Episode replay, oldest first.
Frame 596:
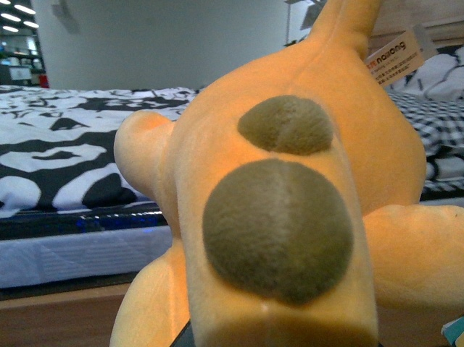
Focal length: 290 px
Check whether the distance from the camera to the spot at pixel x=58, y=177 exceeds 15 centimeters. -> yes
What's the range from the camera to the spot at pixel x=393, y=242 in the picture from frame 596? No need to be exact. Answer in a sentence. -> The range from the camera to the spot at pixel x=393, y=242 in the picture from frame 596 is 9 centimeters.
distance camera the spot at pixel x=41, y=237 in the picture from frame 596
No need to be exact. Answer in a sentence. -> By my estimate, the spot at pixel x=41, y=237 in the picture from frame 596 is 27 centimeters from the camera.
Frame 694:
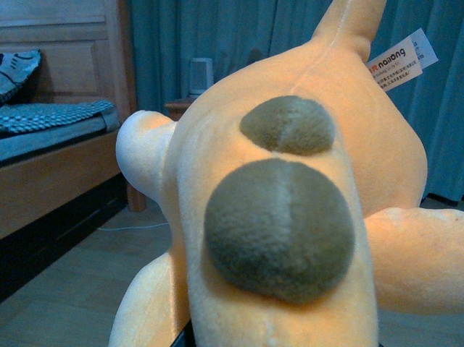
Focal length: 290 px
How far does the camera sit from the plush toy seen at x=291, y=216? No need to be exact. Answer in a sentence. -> The plush toy seen at x=291, y=216 appears at a camera distance of 5 centimeters.
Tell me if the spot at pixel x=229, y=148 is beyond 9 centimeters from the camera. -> no
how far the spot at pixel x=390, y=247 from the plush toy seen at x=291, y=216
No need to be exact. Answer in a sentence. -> The distance from the spot at pixel x=390, y=247 to the plush toy seen at x=291, y=216 is 7 centimeters.
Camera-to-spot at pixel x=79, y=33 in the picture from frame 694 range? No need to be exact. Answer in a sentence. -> The photo places the spot at pixel x=79, y=33 in the picture from frame 694 at a depth of 102 centimeters.
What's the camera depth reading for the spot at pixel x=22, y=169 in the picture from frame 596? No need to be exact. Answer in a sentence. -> The estimated depth of the spot at pixel x=22, y=169 in the picture from frame 596 from the camera is 34 centimeters.
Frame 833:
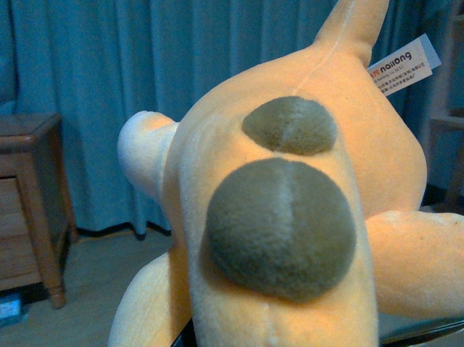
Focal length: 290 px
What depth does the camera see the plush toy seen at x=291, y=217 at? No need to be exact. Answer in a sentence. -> From the lens, the plush toy seen at x=291, y=217 is about 5 centimeters away.
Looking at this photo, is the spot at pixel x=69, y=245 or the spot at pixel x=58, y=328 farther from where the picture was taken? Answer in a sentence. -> Between the spot at pixel x=69, y=245 and the spot at pixel x=58, y=328, the greater distance from the camera belongs to the spot at pixel x=69, y=245.
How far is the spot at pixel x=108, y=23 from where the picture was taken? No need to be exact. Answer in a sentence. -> Relative to the camera, the spot at pixel x=108, y=23 sits at a depth of 89 centimeters.
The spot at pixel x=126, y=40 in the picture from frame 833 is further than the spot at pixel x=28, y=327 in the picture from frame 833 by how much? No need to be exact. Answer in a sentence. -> Taking the spot at pixel x=28, y=327 in the picture from frame 833 as the reference, the spot at pixel x=126, y=40 in the picture from frame 833 is farther away by 17 centimeters.
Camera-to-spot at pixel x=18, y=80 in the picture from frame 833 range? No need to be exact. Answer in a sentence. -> The camera is separated from the spot at pixel x=18, y=80 in the picture from frame 833 by 86 centimeters.
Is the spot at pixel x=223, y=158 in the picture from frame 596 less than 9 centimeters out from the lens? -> yes
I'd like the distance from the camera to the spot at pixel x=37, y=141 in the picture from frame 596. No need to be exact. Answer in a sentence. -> The z-distance from the camera to the spot at pixel x=37, y=141 in the picture from frame 596 is 45 centimeters.
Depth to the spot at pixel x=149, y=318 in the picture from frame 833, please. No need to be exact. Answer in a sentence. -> The scene depth at the spot at pixel x=149, y=318 in the picture from frame 833 is 10 centimeters.
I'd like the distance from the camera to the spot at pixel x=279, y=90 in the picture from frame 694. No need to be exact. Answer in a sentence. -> The spot at pixel x=279, y=90 in the picture from frame 694 appears at a camera distance of 10 centimeters.
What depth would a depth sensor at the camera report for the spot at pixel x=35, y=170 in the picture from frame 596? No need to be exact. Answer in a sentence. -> The spot at pixel x=35, y=170 in the picture from frame 596 appears at a camera distance of 34 centimeters.
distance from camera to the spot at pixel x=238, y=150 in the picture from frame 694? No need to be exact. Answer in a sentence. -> Along the camera's viewing axis, the spot at pixel x=238, y=150 in the picture from frame 694 is 6 centimeters out.
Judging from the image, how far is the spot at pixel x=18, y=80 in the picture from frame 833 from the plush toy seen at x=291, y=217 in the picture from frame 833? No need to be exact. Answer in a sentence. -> The vector from the spot at pixel x=18, y=80 in the picture from frame 833 to the plush toy seen at x=291, y=217 in the picture from frame 833 has a length of 108 centimeters.
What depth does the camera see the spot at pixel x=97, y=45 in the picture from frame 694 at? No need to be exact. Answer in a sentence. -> Measured from the camera, the spot at pixel x=97, y=45 in the picture from frame 694 is 102 centimeters away.
